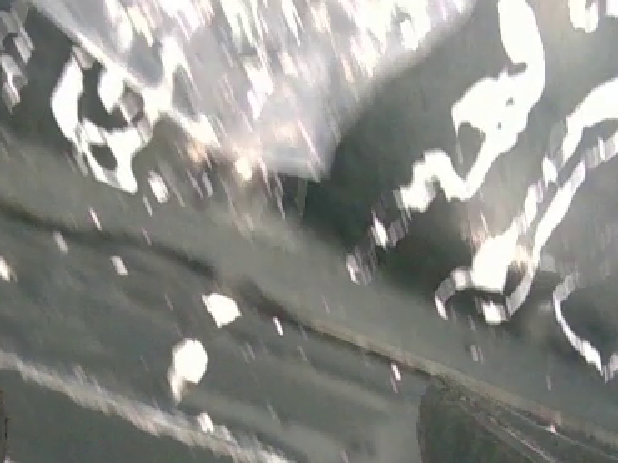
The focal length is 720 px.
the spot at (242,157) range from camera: 285 millimeters
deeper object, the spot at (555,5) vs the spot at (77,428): The spot at (77,428)
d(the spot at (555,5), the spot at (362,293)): 125 millimeters
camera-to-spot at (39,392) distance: 313 millimeters
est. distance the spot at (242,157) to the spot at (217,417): 118 millimeters
